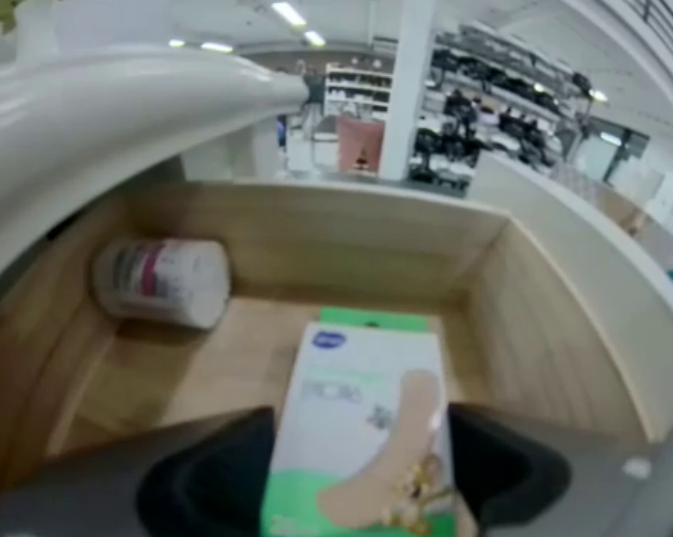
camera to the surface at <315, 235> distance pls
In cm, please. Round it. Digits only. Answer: 14
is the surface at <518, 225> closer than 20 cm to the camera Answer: Yes
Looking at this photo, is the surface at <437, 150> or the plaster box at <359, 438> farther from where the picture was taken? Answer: surface at <437, 150>
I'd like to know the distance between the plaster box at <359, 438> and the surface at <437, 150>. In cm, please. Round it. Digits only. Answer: 265
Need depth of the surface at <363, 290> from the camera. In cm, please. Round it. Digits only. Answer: 16
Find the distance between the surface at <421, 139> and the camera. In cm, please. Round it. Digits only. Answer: 211
